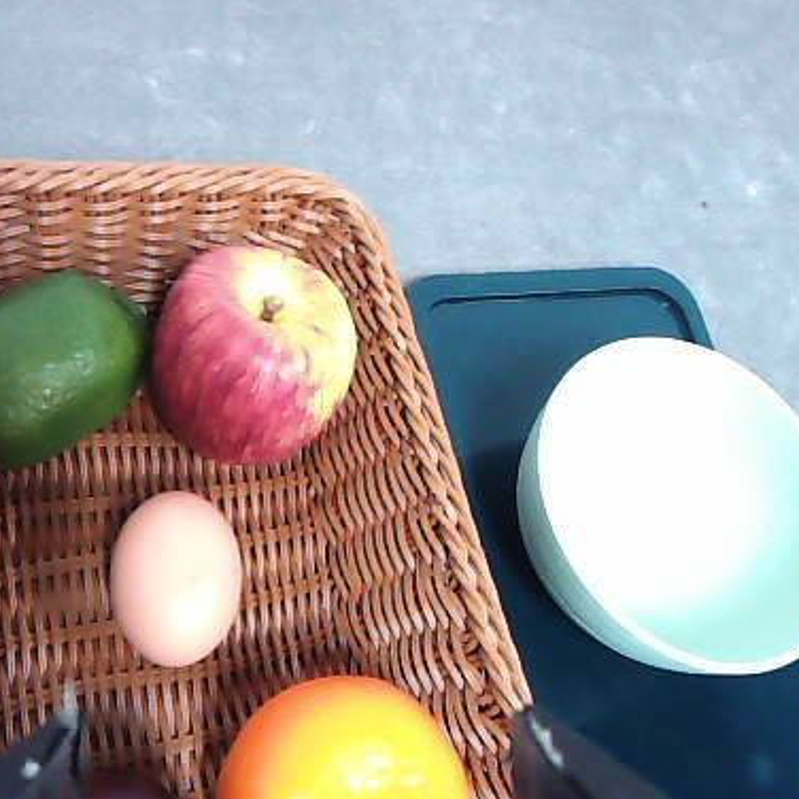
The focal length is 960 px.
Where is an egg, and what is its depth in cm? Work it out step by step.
Location: (175, 559)
Edges: (176, 491), (176, 666)
Span in the image = 666 - 491 = 175 px
Actual span: about 5.9 cm
Distance from the camera = focal length * actual span / span in the image = 960 * 5.9 / 175 = 32.4 cm
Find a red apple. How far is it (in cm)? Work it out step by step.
Location: (253, 338)
Edges: (219, 457), (286, 255)
Span in the image = sqrt((286 - 219)^2 + (457 - 255)^2) = 213 px
Actual span: about 7.4 cm
Distance from the camera = focal length * actual span / span in the image = 960 * 7.4 / 213 = 33.4 cm
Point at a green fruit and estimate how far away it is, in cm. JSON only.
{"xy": [37, 368], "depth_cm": 30.5}
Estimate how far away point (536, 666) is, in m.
0.394
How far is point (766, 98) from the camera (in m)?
0.579
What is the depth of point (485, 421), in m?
0.430
